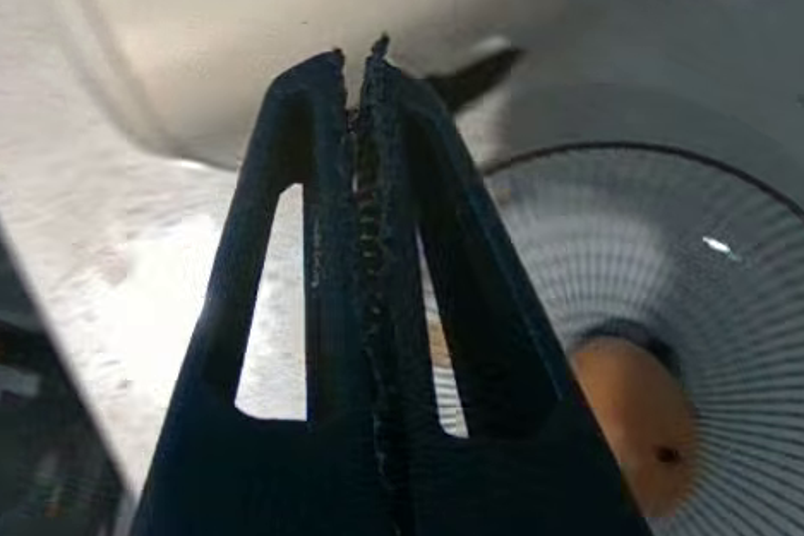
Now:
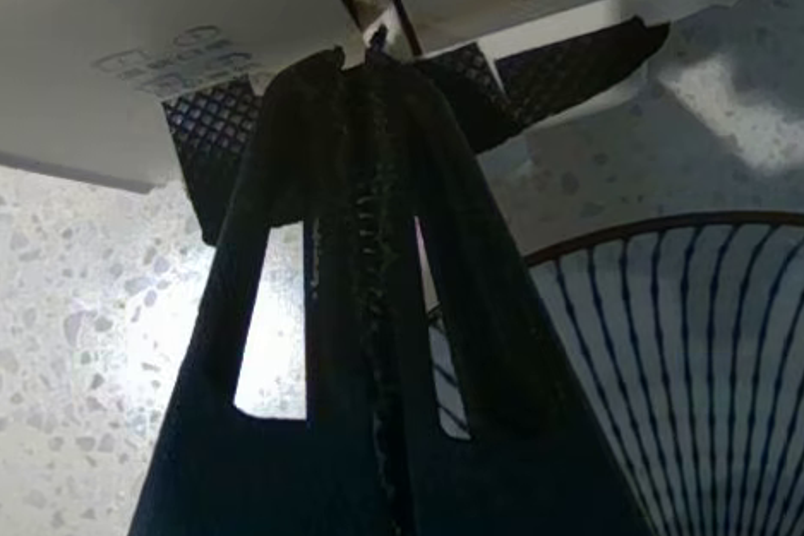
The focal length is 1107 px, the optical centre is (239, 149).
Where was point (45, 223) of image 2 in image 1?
[173, 203]
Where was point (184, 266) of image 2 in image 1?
hidden
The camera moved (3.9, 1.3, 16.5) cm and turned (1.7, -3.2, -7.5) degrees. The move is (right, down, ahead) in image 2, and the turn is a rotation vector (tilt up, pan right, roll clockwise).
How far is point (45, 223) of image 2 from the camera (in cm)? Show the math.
Same point in image 1: (173, 203)
Lens distortion: small
Corrected for the turn = (173, 203) rotated by (-1.7, 3.2, 7.5) degrees = (226, 231)
Disparity in x = 226 - 45 = 181 px
Pixels from centre = 226 - 239 = -13 px
Depth = (focal length * move right - pixels from centre * move ahead) / disparity = (1107 * 3.9 - (-13) * 16.5) / 181 = (4317.3 - (-214.5)) / 181 = 4531.8 / 181 = 25.0 cm
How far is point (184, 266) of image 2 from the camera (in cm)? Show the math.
Same point in image 1: hidden, so can't triangulate
Depth ≈ 24.2 cm
